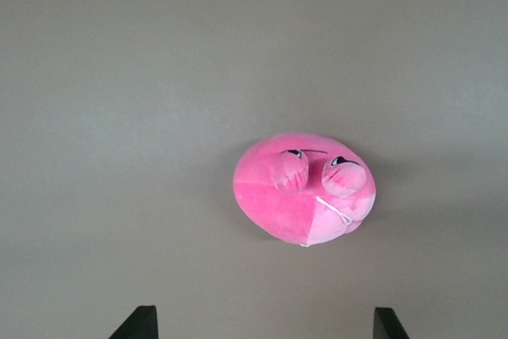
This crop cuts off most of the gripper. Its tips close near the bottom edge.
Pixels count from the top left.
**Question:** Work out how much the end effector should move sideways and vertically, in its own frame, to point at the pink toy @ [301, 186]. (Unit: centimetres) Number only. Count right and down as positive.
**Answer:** (2.3, -4.7)

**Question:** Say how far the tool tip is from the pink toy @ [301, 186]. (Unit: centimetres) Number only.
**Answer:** 23.2

